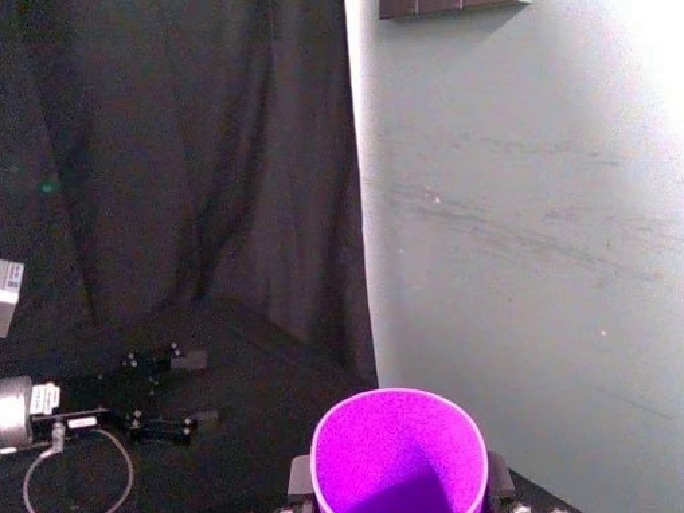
Q: Can you tell how far the point at (671, 296) is from the camera? Use cm.
A: 63.7
Q: Please report the distance between the lens and the point at (179, 277). Use cm.
A: 95.2
Q: Which sits closer to the camera, the point at (452, 504) or the point at (156, 465), in this frame?
A: point at (452, 504)
